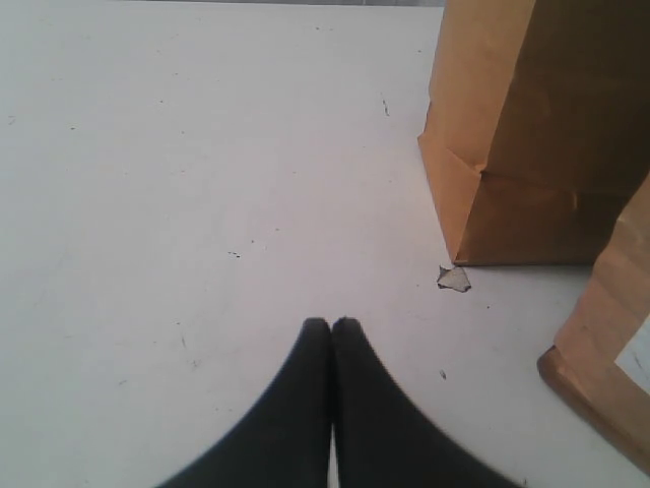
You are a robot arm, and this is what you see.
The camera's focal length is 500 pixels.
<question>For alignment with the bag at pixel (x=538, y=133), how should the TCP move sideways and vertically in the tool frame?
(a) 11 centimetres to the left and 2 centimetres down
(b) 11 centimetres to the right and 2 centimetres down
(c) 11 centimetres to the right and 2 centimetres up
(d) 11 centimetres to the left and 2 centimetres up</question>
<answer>c</answer>
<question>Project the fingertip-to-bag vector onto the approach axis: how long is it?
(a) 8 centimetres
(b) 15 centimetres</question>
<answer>b</answer>
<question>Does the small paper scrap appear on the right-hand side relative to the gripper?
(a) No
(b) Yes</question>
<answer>b</answer>
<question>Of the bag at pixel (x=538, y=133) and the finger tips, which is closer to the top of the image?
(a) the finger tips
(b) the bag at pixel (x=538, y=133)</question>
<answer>b</answer>
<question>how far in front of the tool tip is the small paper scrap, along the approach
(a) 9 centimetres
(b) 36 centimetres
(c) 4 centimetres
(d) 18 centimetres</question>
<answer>d</answer>
